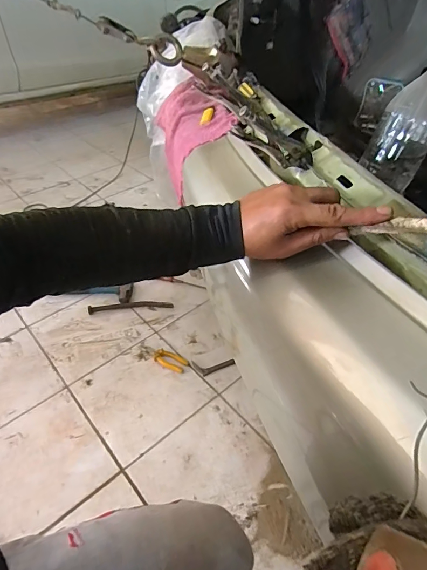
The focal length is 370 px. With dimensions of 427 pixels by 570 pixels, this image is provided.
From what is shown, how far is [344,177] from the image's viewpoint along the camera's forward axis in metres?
0.497

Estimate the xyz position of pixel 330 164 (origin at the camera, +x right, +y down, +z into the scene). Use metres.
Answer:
(0.167, -0.172, 0.530)

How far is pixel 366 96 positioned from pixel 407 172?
0.669 meters

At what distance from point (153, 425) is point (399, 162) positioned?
826mm

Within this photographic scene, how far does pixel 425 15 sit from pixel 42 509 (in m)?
1.814

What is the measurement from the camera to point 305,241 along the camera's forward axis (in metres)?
0.391

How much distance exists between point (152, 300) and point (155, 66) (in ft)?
2.426

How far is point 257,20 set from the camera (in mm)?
1026

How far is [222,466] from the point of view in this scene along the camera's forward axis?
0.893 metres

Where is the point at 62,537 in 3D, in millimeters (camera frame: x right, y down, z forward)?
(-199, 333, 489)

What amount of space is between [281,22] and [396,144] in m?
0.890

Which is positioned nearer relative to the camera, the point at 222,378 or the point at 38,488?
the point at 38,488

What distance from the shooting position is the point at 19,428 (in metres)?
0.981

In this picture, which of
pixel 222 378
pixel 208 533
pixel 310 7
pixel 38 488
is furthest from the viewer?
pixel 310 7

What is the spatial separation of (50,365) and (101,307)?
0.263 m

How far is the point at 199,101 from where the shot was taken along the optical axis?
0.883 metres

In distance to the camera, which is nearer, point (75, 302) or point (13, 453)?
point (13, 453)

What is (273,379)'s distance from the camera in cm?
103.5

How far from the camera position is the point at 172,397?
104.3 cm

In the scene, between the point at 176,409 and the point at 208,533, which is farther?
the point at 176,409

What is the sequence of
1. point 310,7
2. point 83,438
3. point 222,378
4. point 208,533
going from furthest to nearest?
point 310,7 > point 222,378 > point 83,438 > point 208,533

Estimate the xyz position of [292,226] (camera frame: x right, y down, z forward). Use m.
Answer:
(0.080, -0.059, 0.376)

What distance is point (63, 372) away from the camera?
43.95 inches
